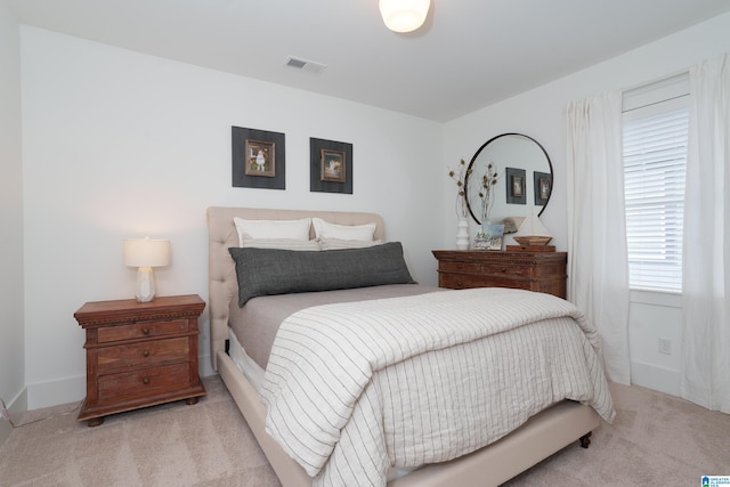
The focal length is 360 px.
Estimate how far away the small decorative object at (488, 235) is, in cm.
354.1
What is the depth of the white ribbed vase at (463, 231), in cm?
372.3
